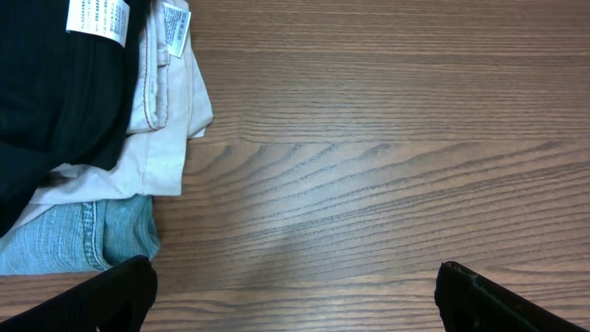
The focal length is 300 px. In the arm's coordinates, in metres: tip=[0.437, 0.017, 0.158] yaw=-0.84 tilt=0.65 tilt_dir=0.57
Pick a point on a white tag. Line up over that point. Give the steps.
White tag: pixel (97, 17)
Spot straight below the gripper: (270, 240)
Gap right in the picture ≈ -0.105 m
Gap up in the picture ≈ 0.127 m
Picture right, in the arm's axes = (cos(yaw), sin(yaw)) = (cos(-0.84), sin(-0.84)) = (0.667, -0.745)
Picture up, in the arm's axes = (-sin(yaw), cos(yaw)) = (0.745, 0.667)
Move = gap right × picture right + gap up × picture up = -0.105 × (0.667, -0.745) + 0.127 × (0.745, 0.667) = (0.025, 0.163) m
New position = tip + move = (0.437, 0.017) + (0.025, 0.163) = (0.462, 0.180) m
Length of the move = √(0.025² + 0.163²) = 0.165 m
Lined up before the move (within 0.02 m)? 0.165 ≥ 0.02, so no
